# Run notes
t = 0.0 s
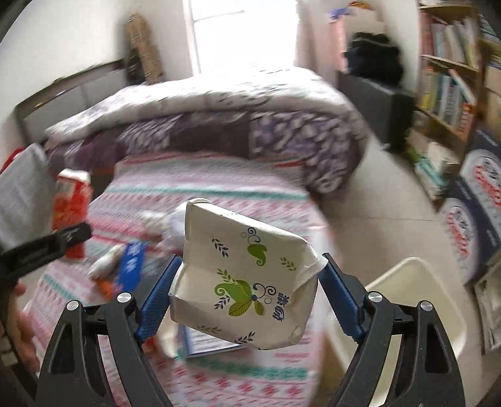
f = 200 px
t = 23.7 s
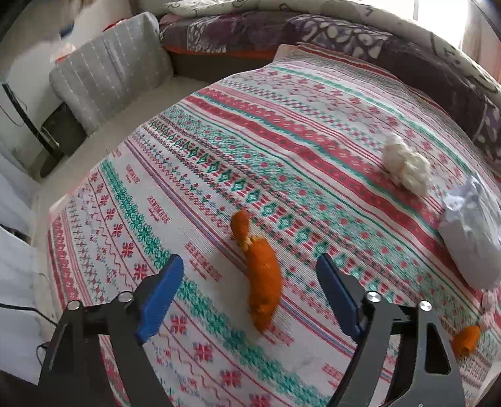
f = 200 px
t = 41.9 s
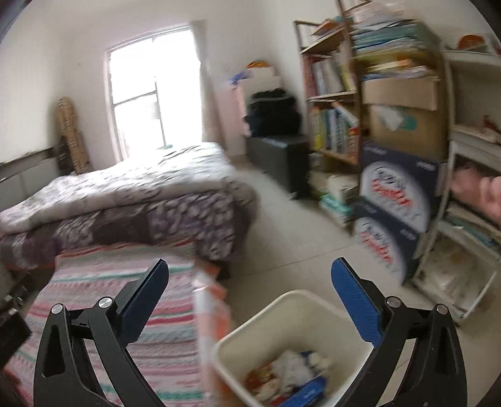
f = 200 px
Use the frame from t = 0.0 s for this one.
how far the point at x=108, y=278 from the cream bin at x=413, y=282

Approximately 56.3 centimeters

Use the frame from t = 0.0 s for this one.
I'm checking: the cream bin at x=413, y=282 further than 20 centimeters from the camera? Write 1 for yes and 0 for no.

1

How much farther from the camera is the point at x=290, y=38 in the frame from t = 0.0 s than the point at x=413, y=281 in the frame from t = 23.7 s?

163.4 centimeters

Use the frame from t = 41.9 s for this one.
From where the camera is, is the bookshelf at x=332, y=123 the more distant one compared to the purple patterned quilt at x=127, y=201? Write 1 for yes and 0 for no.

1

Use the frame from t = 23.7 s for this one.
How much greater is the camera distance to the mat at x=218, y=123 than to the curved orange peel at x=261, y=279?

Approximately 11.4 centimeters

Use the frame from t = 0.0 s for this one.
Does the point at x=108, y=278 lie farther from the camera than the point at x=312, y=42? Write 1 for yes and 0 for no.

0

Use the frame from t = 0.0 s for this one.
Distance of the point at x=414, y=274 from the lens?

Approximately 25.6 centimeters

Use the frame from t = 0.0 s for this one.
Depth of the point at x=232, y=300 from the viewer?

Approximately 9.2 centimeters

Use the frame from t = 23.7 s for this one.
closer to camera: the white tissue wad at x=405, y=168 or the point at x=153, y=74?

The white tissue wad at x=405, y=168

